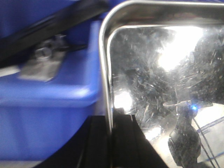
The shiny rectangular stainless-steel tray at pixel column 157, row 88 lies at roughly 15.3 centimetres from the camera.
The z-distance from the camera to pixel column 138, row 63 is 15.0 centimetres.
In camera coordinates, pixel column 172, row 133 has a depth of 15.3 centimetres.
